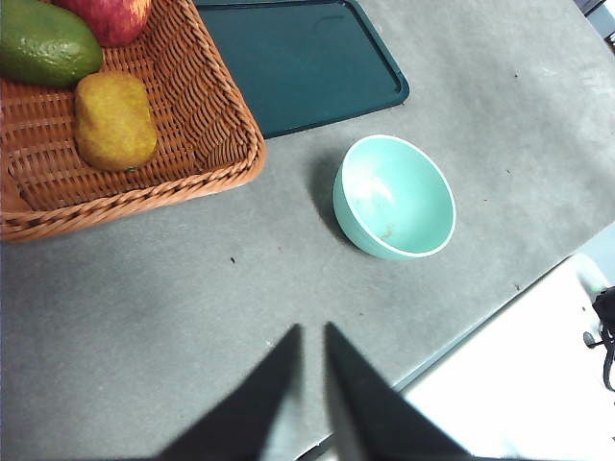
Input: Do we move right or left to line up with the green fruit near column 43, row 42?
Output: left
Input: Do we move right or left to line up with the woven wicker basket near column 208, row 158?
Output: left
Input: As viewed from the wrist camera, by how much is the green fruit near column 43, row 42 above or below the gripper's line? A rough figure will do.
Output: up: 9cm
Input: How much farther forward along the gripper's pointing direction is the green fruit near column 43, row 42 than the fingertips? A rough figure will do.
Output: 21cm
